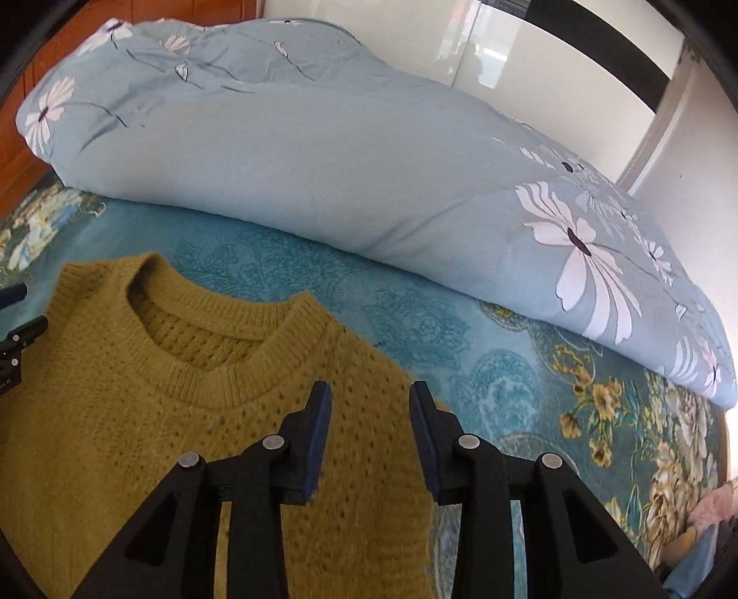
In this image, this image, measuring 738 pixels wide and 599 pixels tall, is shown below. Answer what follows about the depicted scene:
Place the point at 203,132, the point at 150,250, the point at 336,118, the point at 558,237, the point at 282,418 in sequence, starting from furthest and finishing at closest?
the point at 336,118
the point at 203,132
the point at 558,237
the point at 150,250
the point at 282,418

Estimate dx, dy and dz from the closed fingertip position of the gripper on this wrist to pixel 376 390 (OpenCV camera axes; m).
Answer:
(0.004, 0.007, 0.036)

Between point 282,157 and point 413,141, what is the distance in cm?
17.2

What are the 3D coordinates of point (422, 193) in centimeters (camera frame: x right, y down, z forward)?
(5.0, -11.2, 23.5)

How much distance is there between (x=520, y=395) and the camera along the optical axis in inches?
7.95

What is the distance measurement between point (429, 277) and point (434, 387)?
103 mm

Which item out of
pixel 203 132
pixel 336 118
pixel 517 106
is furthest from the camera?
pixel 517 106

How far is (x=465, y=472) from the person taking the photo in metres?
0.070

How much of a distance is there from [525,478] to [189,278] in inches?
10.51

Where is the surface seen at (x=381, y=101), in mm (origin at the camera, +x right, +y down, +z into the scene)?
(26, -408, 420)

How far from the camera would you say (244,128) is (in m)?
0.277

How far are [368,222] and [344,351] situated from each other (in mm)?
120

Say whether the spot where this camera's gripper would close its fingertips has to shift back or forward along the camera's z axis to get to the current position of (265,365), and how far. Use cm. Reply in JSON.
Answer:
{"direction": "forward", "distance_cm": 3.4}

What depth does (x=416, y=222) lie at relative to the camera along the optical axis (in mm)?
229

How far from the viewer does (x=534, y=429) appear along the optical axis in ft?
0.612

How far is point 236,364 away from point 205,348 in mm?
29

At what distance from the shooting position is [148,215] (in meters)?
0.247

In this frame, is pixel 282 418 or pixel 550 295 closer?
pixel 282 418

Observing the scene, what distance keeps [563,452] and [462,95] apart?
1069 millimetres

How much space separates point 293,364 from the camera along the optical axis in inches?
6.51

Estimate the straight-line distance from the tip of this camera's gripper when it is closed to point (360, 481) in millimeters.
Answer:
53

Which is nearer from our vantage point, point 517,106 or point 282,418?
point 282,418

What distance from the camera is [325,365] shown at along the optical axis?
0.168m

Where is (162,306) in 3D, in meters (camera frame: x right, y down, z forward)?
(-0.157, -0.008, 0.175)

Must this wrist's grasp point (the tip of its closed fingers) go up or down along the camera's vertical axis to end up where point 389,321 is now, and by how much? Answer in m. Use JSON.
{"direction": "up", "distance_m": 0.033}

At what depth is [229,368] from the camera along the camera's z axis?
160 millimetres
